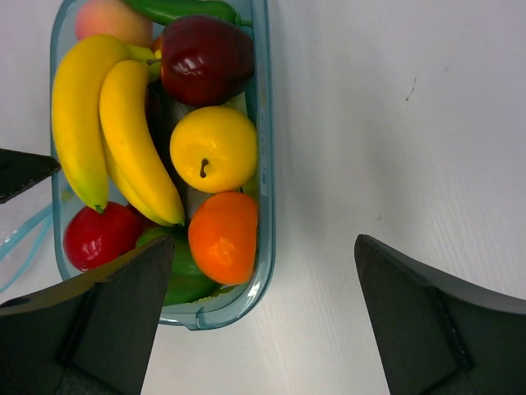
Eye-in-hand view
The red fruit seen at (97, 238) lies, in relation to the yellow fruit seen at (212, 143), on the left side of it in the image.
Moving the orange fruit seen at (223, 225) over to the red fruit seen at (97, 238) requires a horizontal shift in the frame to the left.
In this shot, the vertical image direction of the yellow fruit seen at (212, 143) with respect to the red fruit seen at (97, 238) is up.
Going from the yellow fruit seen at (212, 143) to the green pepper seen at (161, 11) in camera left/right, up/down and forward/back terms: 2.4 inches to the left, 5.6 inches up and 2.2 inches forward.
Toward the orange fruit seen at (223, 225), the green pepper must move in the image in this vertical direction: down.
